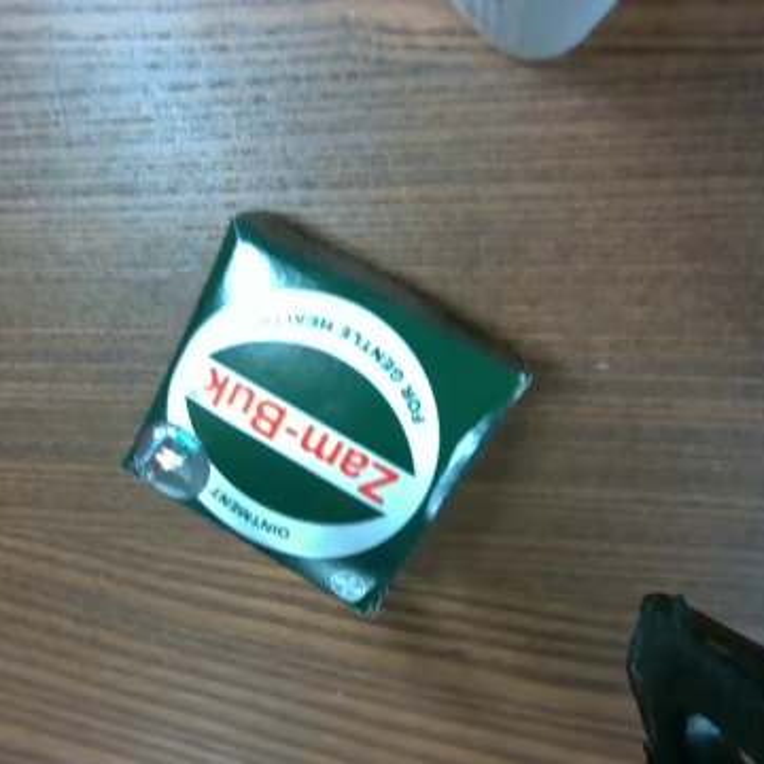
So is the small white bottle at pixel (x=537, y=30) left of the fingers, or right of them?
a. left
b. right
b.
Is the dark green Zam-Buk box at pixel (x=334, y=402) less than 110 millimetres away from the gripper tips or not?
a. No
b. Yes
b.
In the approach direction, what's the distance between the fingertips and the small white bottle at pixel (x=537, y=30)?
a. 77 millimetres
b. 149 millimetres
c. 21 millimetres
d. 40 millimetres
a.
